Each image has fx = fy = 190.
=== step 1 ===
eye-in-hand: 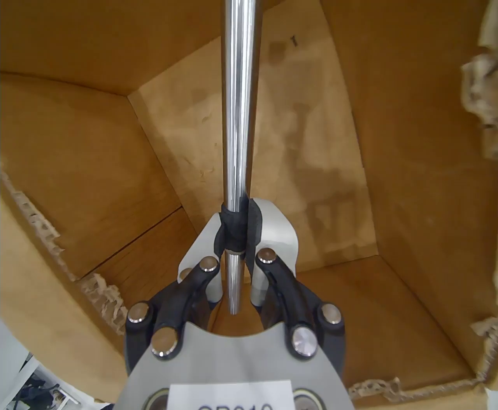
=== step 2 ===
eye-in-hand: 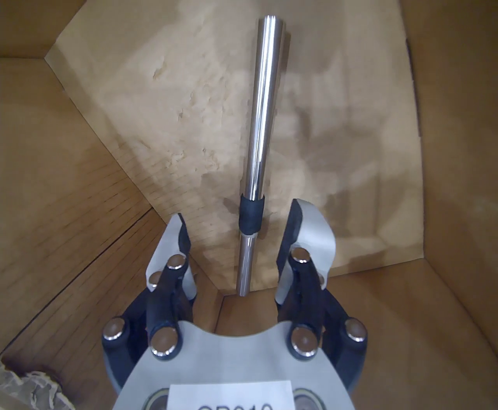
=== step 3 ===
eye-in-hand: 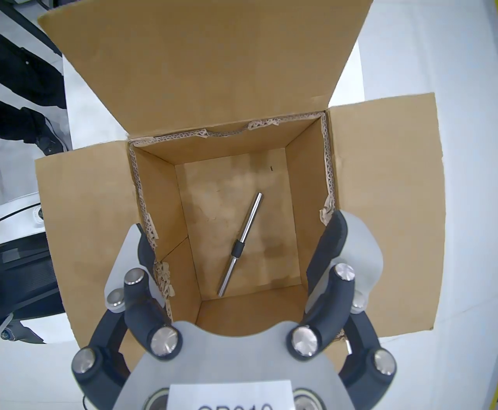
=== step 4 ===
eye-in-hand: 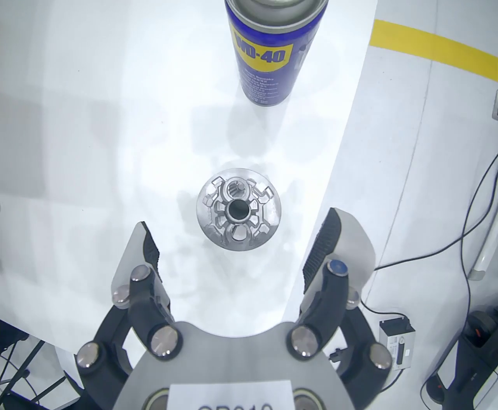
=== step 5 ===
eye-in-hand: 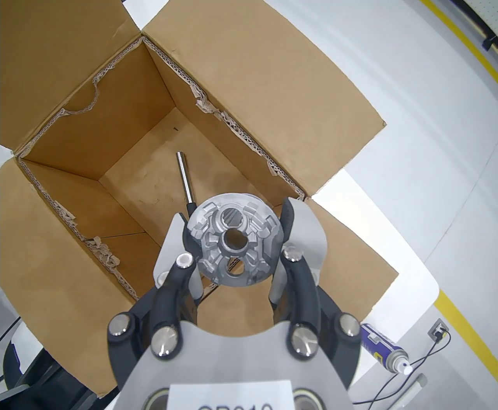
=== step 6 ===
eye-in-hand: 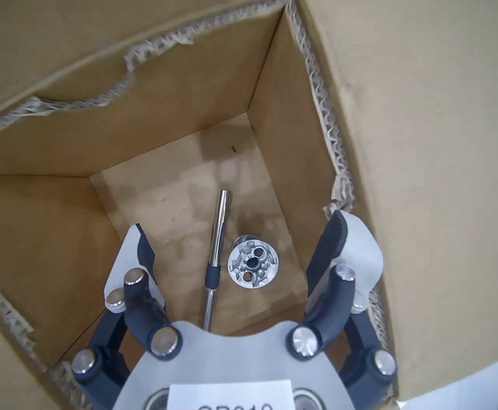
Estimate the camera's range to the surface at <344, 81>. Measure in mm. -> 93 millimeters
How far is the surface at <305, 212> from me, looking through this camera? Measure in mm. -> 181 millimeters
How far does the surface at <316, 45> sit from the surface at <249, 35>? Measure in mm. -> 42 millimeters
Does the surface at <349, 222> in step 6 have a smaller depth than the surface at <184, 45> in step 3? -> yes
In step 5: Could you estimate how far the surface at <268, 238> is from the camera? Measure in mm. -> 102 millimeters
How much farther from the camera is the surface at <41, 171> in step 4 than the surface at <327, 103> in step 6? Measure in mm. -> 94 millimeters
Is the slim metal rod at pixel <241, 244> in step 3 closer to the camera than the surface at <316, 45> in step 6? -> no
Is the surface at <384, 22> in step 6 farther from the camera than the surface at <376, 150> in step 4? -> no
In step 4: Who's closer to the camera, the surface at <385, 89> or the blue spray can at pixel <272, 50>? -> the blue spray can at pixel <272, 50>
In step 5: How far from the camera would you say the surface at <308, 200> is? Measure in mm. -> 221 millimeters
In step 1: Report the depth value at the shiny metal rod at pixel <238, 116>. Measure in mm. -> 85 millimeters
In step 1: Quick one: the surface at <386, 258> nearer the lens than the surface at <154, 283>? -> no
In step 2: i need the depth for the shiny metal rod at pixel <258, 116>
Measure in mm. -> 111 millimeters
